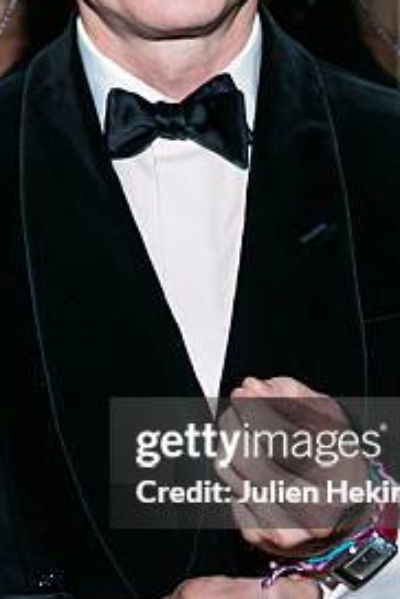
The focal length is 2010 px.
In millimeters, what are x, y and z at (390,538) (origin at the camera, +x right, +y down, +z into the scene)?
(147, 185, 1557)

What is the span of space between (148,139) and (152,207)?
0.07m

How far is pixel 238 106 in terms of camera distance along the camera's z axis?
173 centimetres

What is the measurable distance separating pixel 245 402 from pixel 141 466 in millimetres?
224

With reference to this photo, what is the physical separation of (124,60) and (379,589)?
1.64 feet

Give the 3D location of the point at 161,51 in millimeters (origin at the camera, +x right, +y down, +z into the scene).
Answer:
(-33, -210, 1696)

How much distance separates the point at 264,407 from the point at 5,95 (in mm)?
480

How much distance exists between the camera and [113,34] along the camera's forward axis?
5.60 feet

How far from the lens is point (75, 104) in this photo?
176cm

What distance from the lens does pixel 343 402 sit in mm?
1694

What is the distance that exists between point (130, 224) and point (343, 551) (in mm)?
356

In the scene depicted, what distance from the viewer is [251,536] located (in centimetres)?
148

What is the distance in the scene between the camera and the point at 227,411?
150 centimetres

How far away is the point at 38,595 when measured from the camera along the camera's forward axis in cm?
166

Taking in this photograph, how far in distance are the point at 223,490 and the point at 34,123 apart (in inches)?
14.2

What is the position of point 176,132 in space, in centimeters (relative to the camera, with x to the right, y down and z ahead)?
(-2, -14, 171)

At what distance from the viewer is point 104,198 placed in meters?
1.72

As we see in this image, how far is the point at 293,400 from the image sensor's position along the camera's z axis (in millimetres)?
1459
